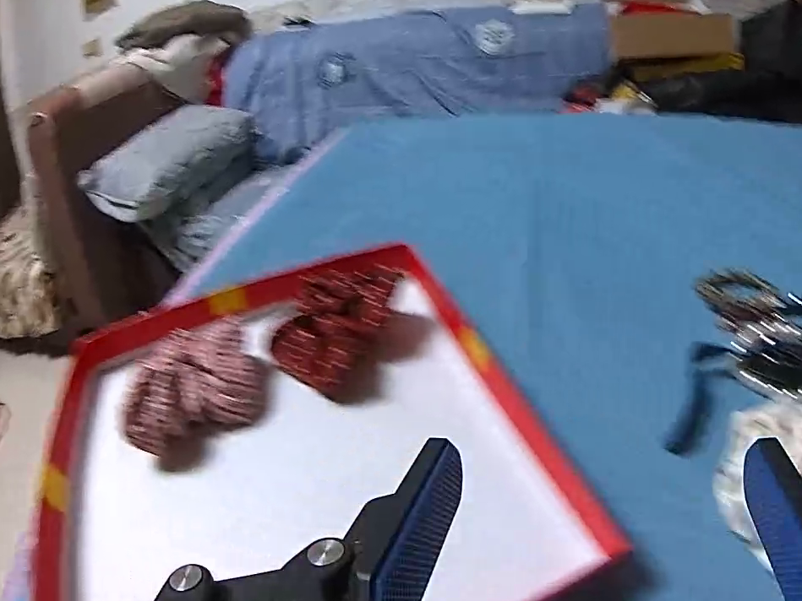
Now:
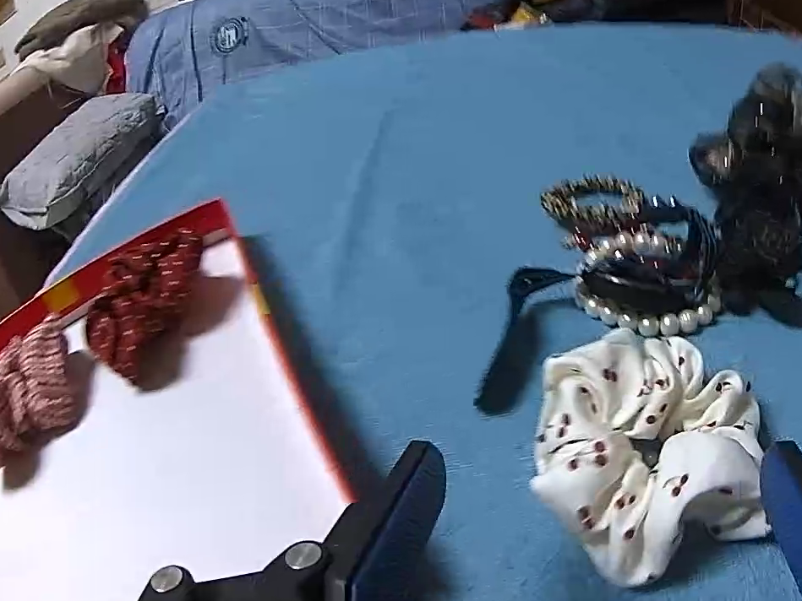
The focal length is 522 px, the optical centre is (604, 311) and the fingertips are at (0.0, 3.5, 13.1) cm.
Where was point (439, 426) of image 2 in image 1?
[636, 463]
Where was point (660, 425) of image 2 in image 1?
out of view
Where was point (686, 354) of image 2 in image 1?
out of view
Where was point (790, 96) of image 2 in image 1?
out of view
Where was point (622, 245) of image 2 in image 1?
[767, 330]
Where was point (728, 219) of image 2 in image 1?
out of view
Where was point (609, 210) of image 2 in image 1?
[753, 300]
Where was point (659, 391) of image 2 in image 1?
out of view
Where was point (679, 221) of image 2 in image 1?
out of view
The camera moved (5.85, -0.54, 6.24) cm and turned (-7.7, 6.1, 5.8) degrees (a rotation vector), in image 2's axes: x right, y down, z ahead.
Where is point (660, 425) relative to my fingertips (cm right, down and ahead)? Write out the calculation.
Same point in image 1: out of view, so can't triangulate
Depth by eye ~ 16.8 cm
Right of the camera = (x - centre x) * depth / focal length = (660 - 604) * 16.8 / 522 = 1.8 cm
Down from the camera = (y - centre y) * depth / focal length = (425 - 311) * 16.8 / 522 = 3.7 cm
Offset = (right, down, depth) - fingertips = (1.8, 3.7, 16.8) - (0.0, 3.5, 13.1) = (1.8, 0.2, 3.7) cm
Would closing now pinch that exact spot? no
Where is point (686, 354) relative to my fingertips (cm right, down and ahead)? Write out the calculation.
Same point in image 1: out of view, so can't triangulate
Depth by eye ~ 18.0 cm
Right of the camera = (x - centre x) * depth / focal length = (686 - 604) * 18.0 / 522 = 2.8 cm
Down from the camera = (y - centre y) * depth / focal length = (354 - 311) * 18.0 / 522 = 1.5 cm
Offset = (right, down, depth) - fingertips = (2.8, 1.5, 18.0) - (0.0, 3.5, 13.1) = (2.8, -2.0, 4.9) cm
Would closing now pinch that exact spot? no
